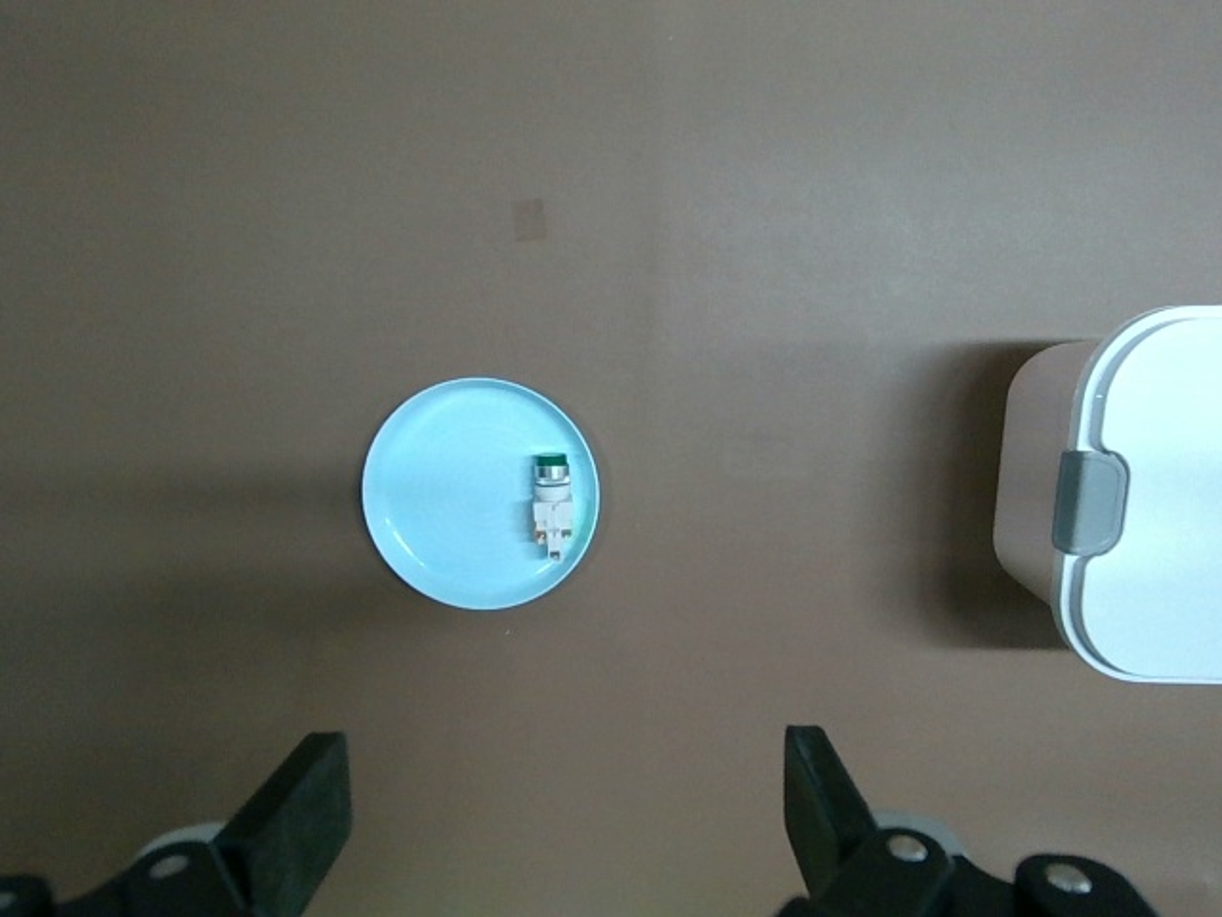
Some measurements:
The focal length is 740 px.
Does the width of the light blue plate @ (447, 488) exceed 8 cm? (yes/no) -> Yes.
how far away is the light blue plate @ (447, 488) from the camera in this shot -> I'd estimate 0.590 m.
